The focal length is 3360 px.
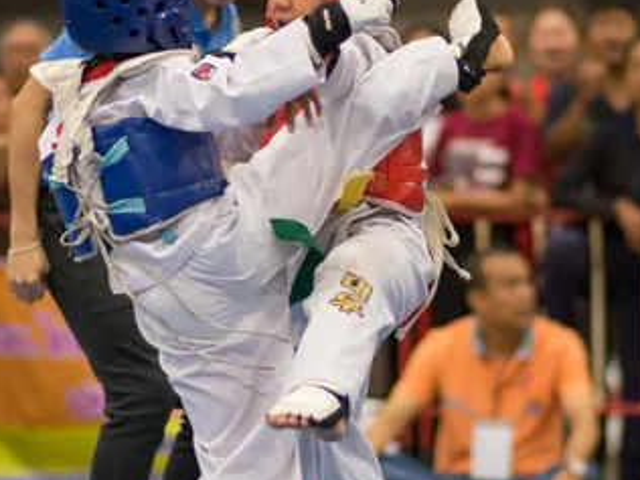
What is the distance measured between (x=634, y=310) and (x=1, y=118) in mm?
2765

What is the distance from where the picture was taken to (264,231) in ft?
21.3

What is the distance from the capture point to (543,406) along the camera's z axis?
37.7ft

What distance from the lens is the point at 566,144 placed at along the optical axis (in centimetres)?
1323

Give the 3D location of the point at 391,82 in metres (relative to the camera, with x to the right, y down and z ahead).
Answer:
(0.14, -0.31, 6.58)

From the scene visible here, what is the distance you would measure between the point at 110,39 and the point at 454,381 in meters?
5.16

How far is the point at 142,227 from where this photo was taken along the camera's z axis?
656cm

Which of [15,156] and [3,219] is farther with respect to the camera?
[3,219]

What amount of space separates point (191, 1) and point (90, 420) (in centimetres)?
598

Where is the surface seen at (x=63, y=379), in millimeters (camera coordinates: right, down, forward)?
(-974, 531, 12751)

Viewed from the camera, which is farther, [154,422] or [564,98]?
[564,98]

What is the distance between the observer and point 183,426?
7520 mm

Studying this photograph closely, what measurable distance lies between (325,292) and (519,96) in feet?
24.9

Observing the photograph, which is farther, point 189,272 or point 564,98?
point 564,98

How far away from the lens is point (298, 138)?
661 cm

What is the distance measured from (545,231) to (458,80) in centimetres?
639

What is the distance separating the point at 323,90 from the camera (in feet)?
21.9

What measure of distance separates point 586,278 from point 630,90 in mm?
741

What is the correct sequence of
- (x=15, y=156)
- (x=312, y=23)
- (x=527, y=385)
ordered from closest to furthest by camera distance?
(x=312, y=23)
(x=15, y=156)
(x=527, y=385)

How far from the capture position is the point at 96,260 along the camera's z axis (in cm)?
747

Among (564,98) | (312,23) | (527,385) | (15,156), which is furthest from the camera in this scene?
(564,98)

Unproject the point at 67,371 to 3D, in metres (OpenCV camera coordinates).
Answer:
(-0.96, 0.50, 12.76)

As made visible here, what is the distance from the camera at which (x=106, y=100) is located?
6.59m
